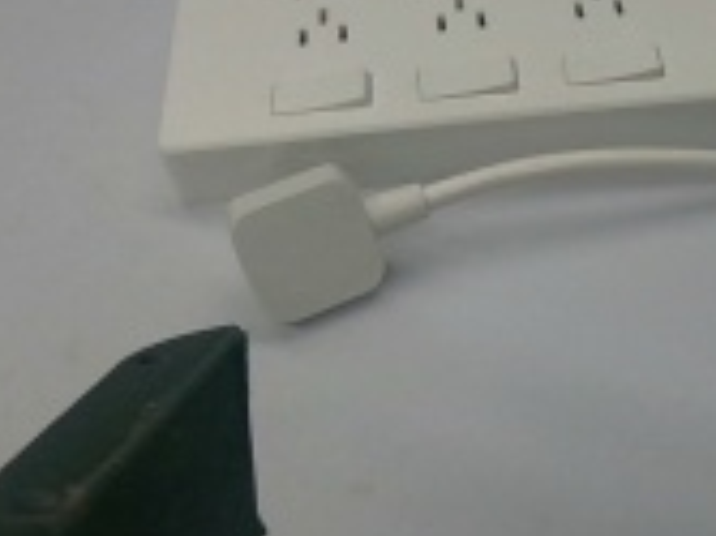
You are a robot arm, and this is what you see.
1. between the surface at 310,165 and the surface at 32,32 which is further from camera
surface at 32,32
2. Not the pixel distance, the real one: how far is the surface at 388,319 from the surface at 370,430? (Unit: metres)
0.03
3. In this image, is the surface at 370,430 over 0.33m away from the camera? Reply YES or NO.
NO
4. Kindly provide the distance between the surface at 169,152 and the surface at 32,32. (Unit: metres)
0.11
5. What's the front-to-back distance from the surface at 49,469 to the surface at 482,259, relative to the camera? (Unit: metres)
0.20
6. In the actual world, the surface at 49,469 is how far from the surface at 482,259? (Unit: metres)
0.21
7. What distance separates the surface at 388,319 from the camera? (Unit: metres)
0.27
